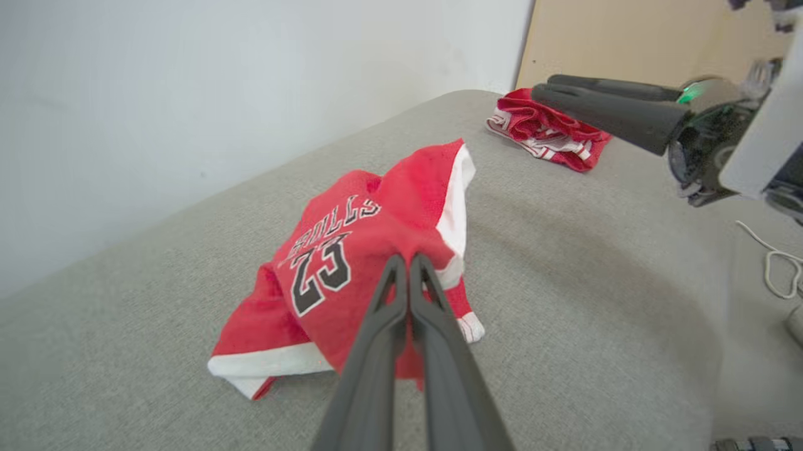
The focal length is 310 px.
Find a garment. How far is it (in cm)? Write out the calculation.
Position in the image: (559, 139)
Edge pixels: (497, 102), (598, 160)
Span in pixels = √((598 - 497)² + (160 - 102)²) = 116 px
Real span ≈ 14.4 cm
Distance from the camera = focal length · real span / span in pixels = 310 · 14.4 / 116 = 38.5 cm
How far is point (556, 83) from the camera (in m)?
0.22
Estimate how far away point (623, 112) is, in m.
0.16
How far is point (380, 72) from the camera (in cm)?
76.2
